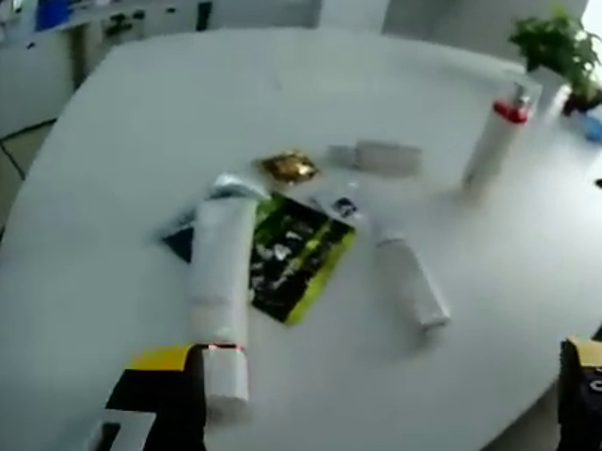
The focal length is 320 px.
If you measured from the camera, how much farther would the grey tube located at (385, 157) be than the spot at pixel (543, 350)? Tell me briefly. Around 15.7cm deeper.
Find the depth of the spot at pixel (191, 21). Tell me briefly. Approximately 174.7cm.
Is the potted plant located at (558, 46) set back farther from the camera than the long white tube located at (218, 292)? True or false? true
Is the gap between the camera and the red collar located at (510, 112) smaller than 16cm? True or false? false
Could you tell me how far apart the long white tube located at (218, 292) and the potted plant located at (558, 46) really are? Tell me briefly. My estimate is 108.7cm.
Guess how far the green-and-black packet located at (295, 255) is from the lens. Tell me briefly. Somewhere near 27.3cm.
